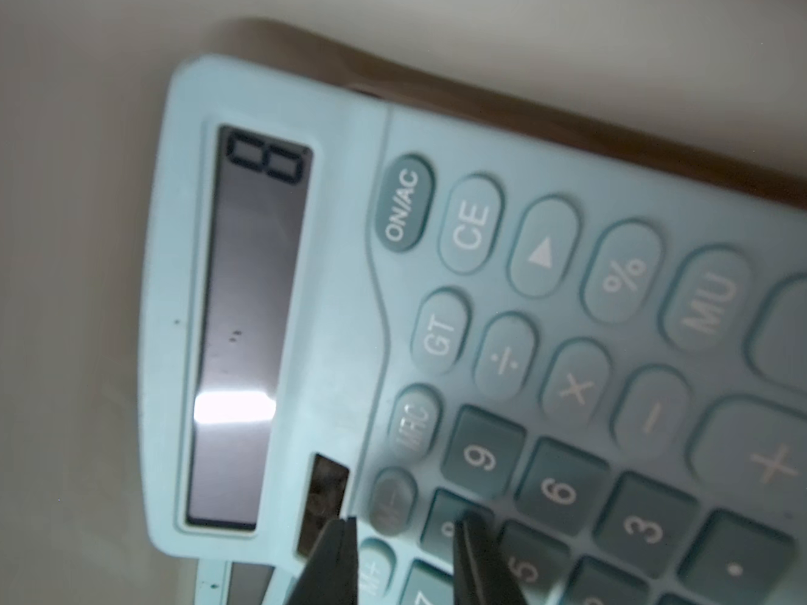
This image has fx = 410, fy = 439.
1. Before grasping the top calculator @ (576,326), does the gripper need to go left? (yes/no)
no
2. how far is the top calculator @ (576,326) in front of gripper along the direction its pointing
around 0.7 centimeters
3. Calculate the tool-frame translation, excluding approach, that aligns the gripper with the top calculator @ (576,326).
right by 3.1 centimeters, up by 5.0 centimeters
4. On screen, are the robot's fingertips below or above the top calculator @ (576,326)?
below
